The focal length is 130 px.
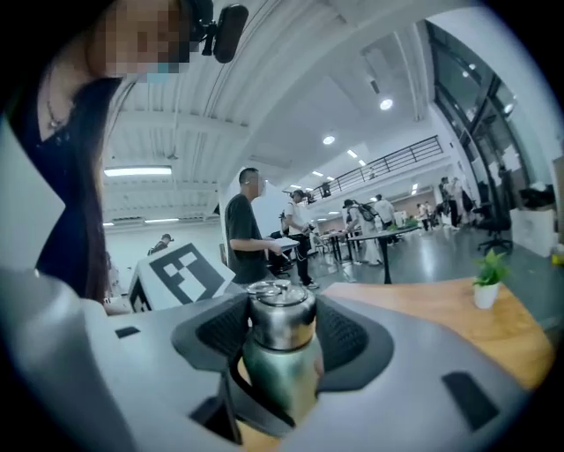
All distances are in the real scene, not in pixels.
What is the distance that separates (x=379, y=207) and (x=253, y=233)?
3.088 metres

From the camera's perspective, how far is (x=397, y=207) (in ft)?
13.762

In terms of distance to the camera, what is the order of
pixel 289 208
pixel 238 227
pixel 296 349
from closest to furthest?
pixel 296 349, pixel 238 227, pixel 289 208

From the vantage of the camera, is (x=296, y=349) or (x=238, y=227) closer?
(x=296, y=349)

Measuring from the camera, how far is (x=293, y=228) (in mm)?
2053

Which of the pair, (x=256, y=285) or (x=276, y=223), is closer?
(x=256, y=285)

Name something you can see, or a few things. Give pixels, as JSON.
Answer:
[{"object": "steel lid", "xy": [280, 319]}]

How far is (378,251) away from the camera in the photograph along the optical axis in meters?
2.532

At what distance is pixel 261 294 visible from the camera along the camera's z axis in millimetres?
85

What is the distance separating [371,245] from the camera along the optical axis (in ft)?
8.367

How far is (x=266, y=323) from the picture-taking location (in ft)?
0.237

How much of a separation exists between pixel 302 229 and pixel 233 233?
1301 mm

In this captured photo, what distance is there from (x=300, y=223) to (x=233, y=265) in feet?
4.412

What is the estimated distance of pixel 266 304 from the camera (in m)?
0.077

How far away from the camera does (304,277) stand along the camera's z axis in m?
2.257

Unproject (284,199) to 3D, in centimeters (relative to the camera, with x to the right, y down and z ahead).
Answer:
(3.3, -79.2, 366.4)

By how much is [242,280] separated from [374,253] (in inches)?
109.65

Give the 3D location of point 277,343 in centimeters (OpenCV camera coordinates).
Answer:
(-0.4, 7.4, 7.0)
